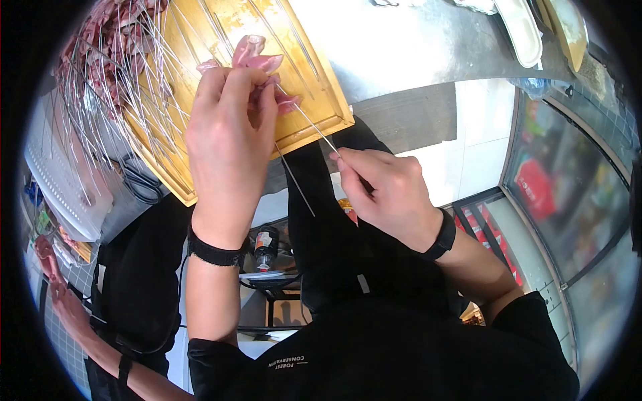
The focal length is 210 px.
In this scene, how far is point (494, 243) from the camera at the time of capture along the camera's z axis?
1245mm

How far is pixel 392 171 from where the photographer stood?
0.552ft

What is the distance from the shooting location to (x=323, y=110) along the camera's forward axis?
0.646 ft

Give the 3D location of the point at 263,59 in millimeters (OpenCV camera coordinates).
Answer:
(-63, -131, 143)

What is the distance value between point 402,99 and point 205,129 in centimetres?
104.9

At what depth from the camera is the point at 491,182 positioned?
4.610ft

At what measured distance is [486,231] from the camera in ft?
4.38

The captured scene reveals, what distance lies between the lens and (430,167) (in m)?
1.26

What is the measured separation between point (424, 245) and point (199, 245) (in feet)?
0.77

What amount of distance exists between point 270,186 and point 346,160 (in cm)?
108.5

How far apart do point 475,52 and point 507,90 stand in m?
1.31

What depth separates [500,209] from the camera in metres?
1.39

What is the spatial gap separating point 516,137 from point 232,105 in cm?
172.2

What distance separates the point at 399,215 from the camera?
0.619 ft

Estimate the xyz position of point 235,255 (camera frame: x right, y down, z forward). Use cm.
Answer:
(-9.2, 4.7, 17.3)

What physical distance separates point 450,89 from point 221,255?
1239 millimetres

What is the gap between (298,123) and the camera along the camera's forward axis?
0.666 feet

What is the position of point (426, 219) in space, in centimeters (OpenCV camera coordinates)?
(9.8, 1.5, 20.0)
